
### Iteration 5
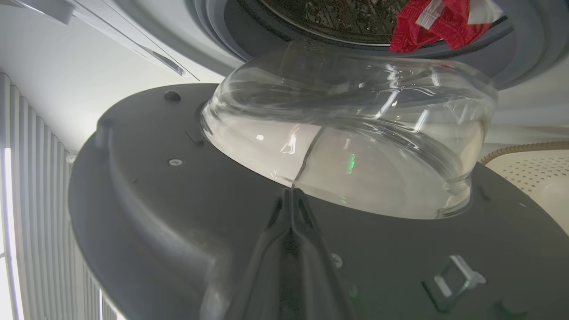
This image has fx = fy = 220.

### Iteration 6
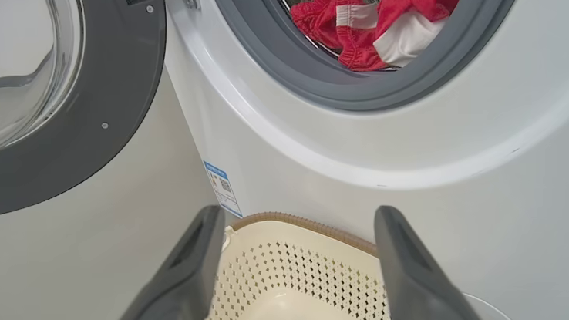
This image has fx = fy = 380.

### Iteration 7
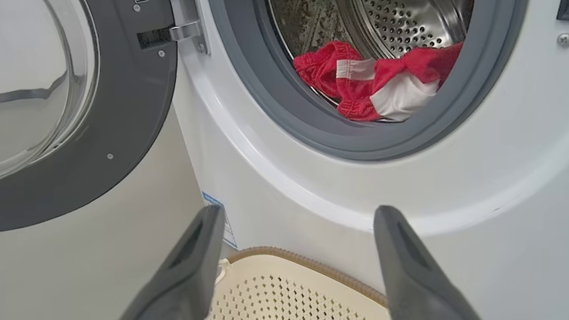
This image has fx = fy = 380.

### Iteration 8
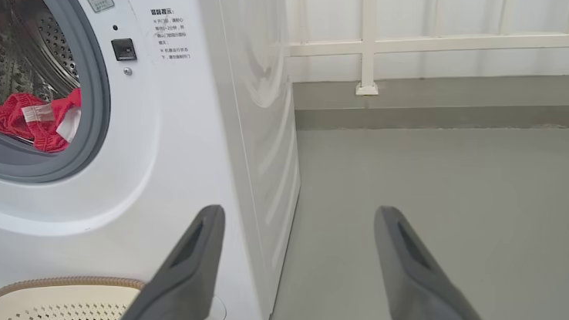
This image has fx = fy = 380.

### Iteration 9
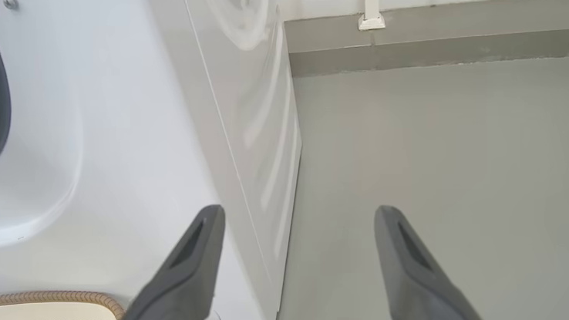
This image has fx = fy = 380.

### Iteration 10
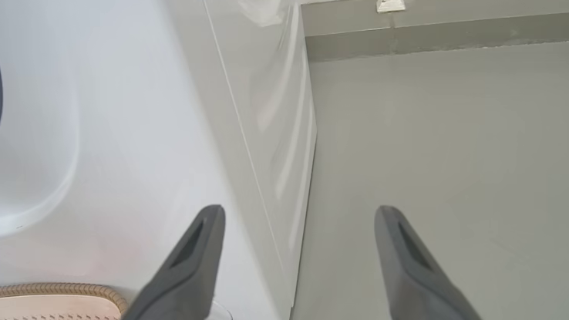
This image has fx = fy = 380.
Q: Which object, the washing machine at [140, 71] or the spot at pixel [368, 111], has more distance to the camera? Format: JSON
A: {"answer": "spot at pixel [368, 111]"}
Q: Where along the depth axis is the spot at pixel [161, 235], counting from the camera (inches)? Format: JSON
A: {"answer_in": 12.3}
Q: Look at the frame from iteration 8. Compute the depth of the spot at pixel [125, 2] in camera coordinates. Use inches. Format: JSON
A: {"answer_in": 13.3}
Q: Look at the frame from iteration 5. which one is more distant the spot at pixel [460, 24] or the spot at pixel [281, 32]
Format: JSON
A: {"answer": "spot at pixel [281, 32]"}
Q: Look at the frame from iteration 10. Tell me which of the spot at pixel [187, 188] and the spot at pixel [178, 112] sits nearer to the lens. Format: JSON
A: {"answer": "spot at pixel [178, 112]"}
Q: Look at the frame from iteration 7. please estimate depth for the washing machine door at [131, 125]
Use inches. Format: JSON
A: {"answer_in": 18.2}
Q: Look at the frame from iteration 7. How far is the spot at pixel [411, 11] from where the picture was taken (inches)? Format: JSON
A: {"answer_in": 23.2}
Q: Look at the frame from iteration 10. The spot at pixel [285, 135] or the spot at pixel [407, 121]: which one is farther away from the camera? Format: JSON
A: {"answer": "spot at pixel [407, 121]"}
